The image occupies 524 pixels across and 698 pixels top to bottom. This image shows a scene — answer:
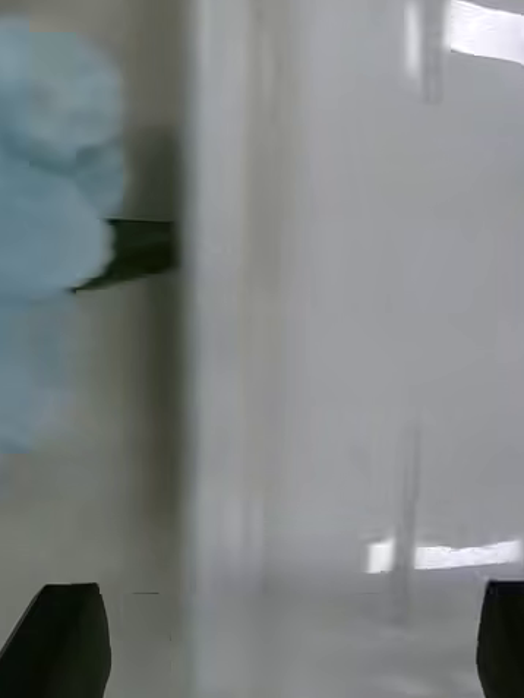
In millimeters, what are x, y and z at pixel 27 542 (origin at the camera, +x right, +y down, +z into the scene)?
(-79, 65, 200)

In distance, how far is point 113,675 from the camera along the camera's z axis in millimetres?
211

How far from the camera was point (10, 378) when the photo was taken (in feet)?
0.618

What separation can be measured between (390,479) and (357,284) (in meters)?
0.069

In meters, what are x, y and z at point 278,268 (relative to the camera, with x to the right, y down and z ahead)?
(0.006, -0.026, 0.185)

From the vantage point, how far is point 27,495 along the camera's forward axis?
19.7 cm

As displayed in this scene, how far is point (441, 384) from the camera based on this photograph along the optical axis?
19.6 cm

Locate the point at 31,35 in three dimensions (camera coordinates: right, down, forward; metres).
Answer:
(-0.068, -0.093, 0.166)

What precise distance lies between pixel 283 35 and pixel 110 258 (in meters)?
0.087

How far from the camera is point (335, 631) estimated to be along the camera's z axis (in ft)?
0.690

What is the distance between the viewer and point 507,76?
178 millimetres

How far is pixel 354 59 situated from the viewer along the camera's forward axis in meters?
0.174

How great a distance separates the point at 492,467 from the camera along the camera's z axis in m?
0.203

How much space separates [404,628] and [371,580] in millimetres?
23

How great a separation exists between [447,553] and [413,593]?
0.74 inches

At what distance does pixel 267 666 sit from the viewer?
0.212 metres

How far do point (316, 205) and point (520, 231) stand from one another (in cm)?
7.0

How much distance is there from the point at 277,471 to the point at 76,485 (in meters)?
0.067
